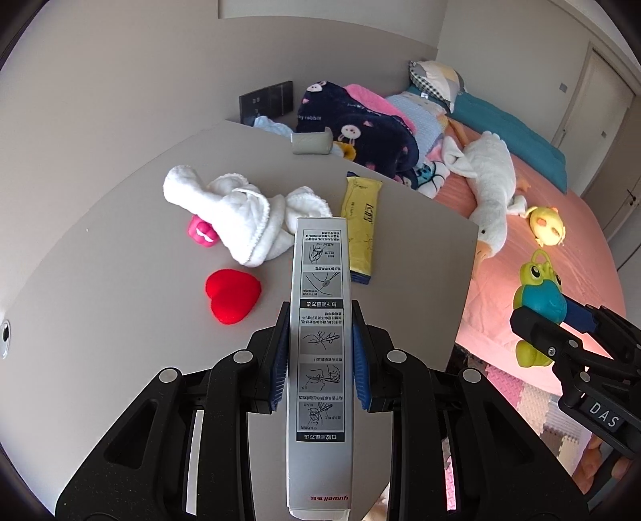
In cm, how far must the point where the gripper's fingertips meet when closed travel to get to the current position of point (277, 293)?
9.2

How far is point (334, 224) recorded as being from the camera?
123mm

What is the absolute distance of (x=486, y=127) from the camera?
1248 mm

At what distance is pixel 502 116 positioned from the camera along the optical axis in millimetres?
1209

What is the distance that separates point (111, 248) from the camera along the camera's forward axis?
0.22 meters

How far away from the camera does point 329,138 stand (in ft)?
1.10

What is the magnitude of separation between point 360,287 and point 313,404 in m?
0.15

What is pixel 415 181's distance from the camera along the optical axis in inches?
22.46

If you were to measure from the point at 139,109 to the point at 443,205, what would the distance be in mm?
481

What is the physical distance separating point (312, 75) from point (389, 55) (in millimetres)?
675

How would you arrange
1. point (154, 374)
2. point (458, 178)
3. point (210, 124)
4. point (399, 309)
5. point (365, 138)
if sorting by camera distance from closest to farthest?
point (154, 374)
point (399, 309)
point (210, 124)
point (365, 138)
point (458, 178)

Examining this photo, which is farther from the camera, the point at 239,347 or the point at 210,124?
the point at 210,124

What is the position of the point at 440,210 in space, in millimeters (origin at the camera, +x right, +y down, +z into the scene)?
(162, -60, 305)

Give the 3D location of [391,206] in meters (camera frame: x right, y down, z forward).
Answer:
(0.087, -0.060, 0.297)

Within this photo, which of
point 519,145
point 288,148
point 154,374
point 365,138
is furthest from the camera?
point 519,145

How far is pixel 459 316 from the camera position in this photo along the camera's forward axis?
0.707ft

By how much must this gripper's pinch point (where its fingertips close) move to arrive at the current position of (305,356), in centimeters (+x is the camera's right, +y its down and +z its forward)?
(-0.6, 0.6, -3.8)

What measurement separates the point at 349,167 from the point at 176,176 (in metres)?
0.24

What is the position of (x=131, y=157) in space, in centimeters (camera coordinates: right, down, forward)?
(-30.6, -15.8, 28.8)

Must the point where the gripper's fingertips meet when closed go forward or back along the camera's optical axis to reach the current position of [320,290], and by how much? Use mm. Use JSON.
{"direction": "back", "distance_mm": 23}

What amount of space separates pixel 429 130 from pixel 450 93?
34.75 inches

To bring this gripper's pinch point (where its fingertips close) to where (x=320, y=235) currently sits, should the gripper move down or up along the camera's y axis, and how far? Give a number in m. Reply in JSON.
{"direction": "up", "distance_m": 0.044}

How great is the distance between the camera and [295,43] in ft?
1.41

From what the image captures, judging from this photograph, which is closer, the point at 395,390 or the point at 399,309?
the point at 395,390

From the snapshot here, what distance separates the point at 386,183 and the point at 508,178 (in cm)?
78.8

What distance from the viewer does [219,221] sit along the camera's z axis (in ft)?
0.59

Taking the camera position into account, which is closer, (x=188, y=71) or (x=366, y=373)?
(x=366, y=373)
